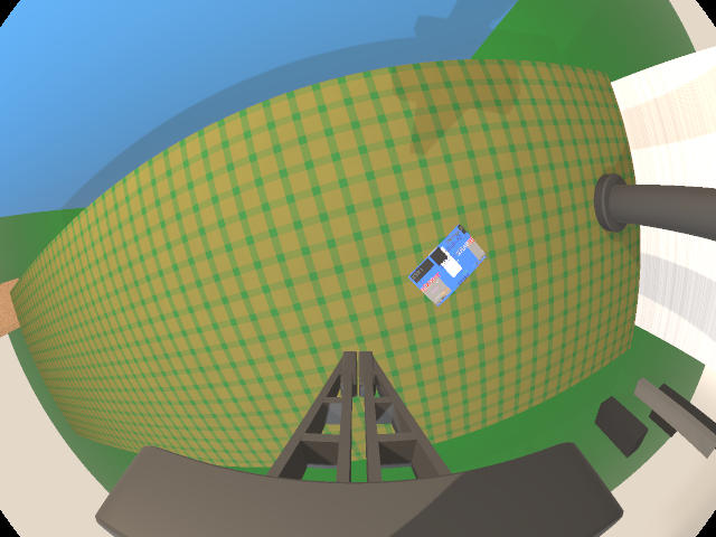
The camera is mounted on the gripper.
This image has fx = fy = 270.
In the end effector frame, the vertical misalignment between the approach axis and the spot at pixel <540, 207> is 8.4 centimeters up.
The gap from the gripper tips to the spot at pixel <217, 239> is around 24.6 centimeters.
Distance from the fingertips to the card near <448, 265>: 20.3 centimeters.
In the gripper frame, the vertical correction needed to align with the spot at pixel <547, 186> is 11.3 centimeters up.
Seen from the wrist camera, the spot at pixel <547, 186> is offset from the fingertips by 24.7 centimeters right.
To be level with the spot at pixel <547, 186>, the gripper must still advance 17.7 centimeters.
